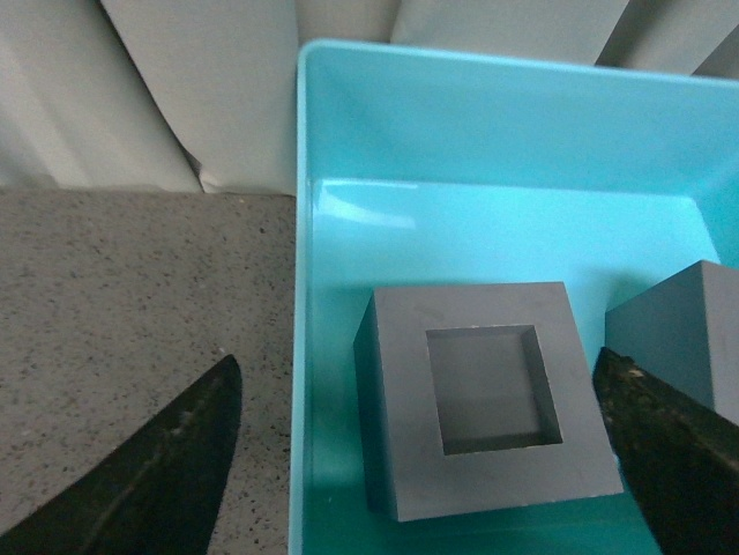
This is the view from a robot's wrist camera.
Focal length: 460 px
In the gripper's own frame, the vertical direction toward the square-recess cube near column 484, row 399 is down.
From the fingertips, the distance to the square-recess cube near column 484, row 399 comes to 9.9 cm.
